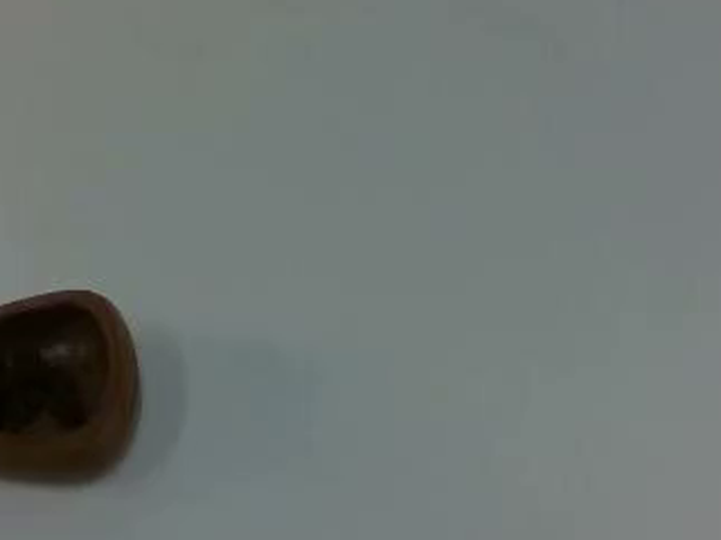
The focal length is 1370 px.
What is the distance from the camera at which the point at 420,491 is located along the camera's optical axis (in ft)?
1.50

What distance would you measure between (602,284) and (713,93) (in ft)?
0.41

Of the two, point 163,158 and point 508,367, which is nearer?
point 508,367

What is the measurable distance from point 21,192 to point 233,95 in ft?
0.34

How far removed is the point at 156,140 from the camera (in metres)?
0.58

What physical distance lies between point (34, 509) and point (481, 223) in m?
0.21

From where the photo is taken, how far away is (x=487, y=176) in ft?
1.84

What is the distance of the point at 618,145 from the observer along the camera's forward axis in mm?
575

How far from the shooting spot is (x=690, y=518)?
1.472 ft

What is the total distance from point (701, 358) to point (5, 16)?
352 mm

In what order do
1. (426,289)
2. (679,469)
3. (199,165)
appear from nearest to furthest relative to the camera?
1. (679,469)
2. (426,289)
3. (199,165)

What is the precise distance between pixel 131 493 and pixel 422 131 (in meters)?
0.21

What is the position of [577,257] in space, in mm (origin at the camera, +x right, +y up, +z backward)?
(83, 4, -531)

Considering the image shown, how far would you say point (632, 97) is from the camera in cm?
59.5

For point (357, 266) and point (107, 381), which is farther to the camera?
point (357, 266)

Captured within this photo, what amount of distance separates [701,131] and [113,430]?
0.28 meters

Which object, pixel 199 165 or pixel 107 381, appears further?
pixel 199 165

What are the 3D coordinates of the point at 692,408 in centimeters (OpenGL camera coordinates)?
(11.4, -4.8, -48.0)

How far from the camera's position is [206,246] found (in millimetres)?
535

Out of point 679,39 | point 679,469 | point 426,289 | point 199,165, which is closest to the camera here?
point 679,469

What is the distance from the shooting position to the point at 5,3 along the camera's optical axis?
645 mm

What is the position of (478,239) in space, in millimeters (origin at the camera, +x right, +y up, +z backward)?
(46, 12, -538)

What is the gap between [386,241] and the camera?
21.13 inches
